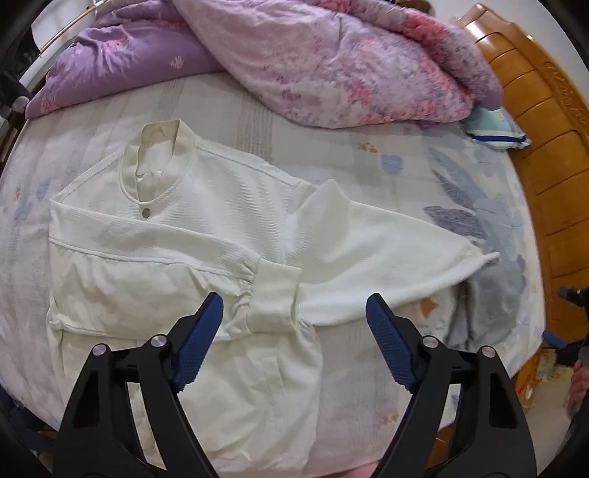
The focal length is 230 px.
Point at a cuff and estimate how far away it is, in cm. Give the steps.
Pixel: (275, 286)
Opposite edges: (251, 294), (295, 299)
Size in the image = √((295 − 251)² + (299 − 294)²) = 44 px
True size ≈ 6.2 cm
Distance from the camera = focal length × true size ÷ size in the image = 230 × 6.2 ÷ 44 = 32.4 cm
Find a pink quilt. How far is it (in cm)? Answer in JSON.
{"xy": [326, 63], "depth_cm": 37.0}
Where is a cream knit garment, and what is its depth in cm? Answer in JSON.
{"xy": [180, 216], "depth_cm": 32.8}
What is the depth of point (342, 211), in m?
0.39
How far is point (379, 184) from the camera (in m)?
0.42
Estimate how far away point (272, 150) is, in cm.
39.8
